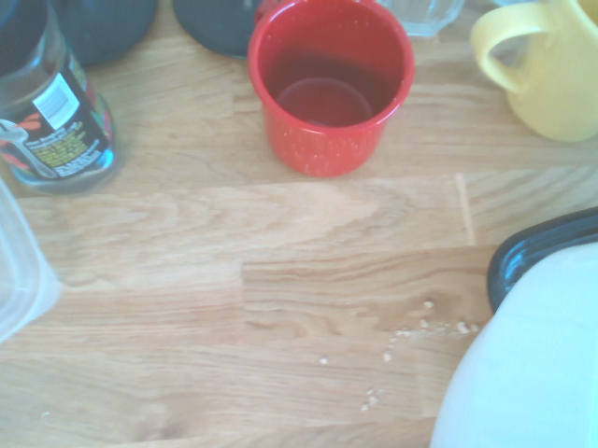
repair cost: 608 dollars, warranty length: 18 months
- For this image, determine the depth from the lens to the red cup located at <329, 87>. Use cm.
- 37.4 centimetres
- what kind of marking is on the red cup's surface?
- it has small pale speckles on it.
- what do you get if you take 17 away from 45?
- 45 minus 17 is 28.
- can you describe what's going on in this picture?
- it's a view looking down at a wooden surface with several kitchen things around its edges. there's a red cup, a yellow mug, a labelled jar and part of a clear plastic container, plus some dark round objects at the top. a big pale object covers the lower right corner, with a shiny black edge behind it and some crumbs nearby.
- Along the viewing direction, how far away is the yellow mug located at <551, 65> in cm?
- 30.9 centimetres
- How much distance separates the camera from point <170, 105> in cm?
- 37.1 centimetres
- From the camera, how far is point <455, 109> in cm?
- 37.6 centimetres
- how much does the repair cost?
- the repair costs 608 dollars.
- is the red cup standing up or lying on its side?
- standing upright
